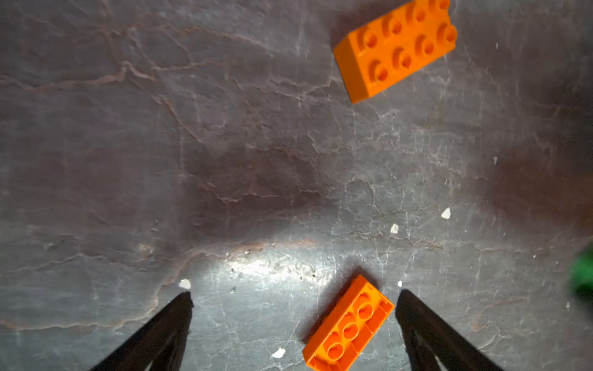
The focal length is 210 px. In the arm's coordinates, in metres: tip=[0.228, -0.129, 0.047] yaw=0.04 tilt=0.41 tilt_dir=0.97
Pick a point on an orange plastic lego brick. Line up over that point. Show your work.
Orange plastic lego brick: pixel (346, 330)
Where the gripper would land: (276, 259)
Offset right in the image ≈ 0.049 m
Offset up in the image ≈ -0.053 m
Image right, in the arm's axes = (cos(yaw), sin(yaw)) = (cos(0.04), sin(0.04)) = (0.999, 0.040)
Image up, in the arm's axes = (-sin(yaw), cos(yaw)) = (-0.040, 0.999)
Move = offset right * image right + offset up * image up = 0.049 * (0.999, 0.040) + (-0.053) * (-0.040, 0.999) = (0.051, -0.051) m
Goal = tip + move = (0.228, -0.129) + (0.051, -0.051) = (0.279, -0.180) m
Distance to move = sqrt(0.051^2 + (-0.051)^2) = 0.072 m
Lined up to begin with (within 0.02 m)? 0.072 >= 0.02, so no
